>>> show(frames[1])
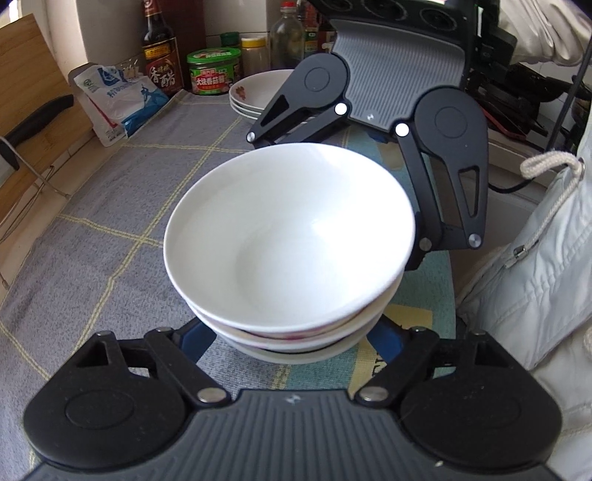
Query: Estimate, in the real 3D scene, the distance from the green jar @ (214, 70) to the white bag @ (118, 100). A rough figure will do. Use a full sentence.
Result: A string stretched from the green jar @ (214, 70) to the white bag @ (118, 100) would measure 175 millimetres.
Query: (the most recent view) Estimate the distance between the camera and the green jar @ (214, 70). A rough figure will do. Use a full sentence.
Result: From where the picture was taken, the green jar @ (214, 70) is about 404 millimetres away.
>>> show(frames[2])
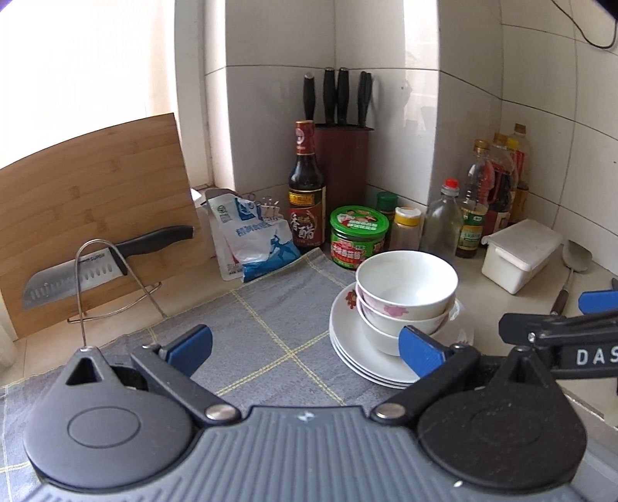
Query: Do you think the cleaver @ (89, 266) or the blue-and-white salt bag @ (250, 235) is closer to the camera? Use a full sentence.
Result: Between the cleaver @ (89, 266) and the blue-and-white salt bag @ (250, 235), the one more in the foreground is the cleaver.
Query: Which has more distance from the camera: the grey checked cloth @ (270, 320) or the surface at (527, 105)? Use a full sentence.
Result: In terms of distance to the camera, between the surface at (527, 105) and the grey checked cloth @ (270, 320) the larger belongs to the surface at (527, 105).
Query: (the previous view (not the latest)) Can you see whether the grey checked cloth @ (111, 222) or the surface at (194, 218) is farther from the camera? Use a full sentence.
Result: Between the grey checked cloth @ (111, 222) and the surface at (194, 218), the greater distance from the camera belongs to the grey checked cloth @ (111, 222).
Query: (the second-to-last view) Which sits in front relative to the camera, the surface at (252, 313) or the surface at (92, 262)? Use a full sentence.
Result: Comparing the surface at (252, 313) with the surface at (92, 262), the nearer to the camera is the surface at (252, 313).
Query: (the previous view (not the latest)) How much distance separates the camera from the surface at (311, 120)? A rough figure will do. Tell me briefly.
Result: The surface at (311, 120) sits 158 millimetres from the camera.
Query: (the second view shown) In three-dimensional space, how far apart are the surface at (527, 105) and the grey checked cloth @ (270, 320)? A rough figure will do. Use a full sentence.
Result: The segment joining the surface at (527, 105) and the grey checked cloth @ (270, 320) has a length of 855 millimetres.
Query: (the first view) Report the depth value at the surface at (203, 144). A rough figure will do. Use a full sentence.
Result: Relative to the camera, the surface at (203, 144) sits at a depth of 325 millimetres.
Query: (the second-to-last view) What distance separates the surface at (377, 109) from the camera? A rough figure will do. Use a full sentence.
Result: The distance from the camera to the surface at (377, 109) is 136 millimetres.
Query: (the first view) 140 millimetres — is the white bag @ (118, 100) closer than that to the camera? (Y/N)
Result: N
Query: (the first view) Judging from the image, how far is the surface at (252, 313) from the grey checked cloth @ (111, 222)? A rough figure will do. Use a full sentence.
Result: Between the surface at (252, 313) and the grey checked cloth @ (111, 222), the distance is 211 millimetres.
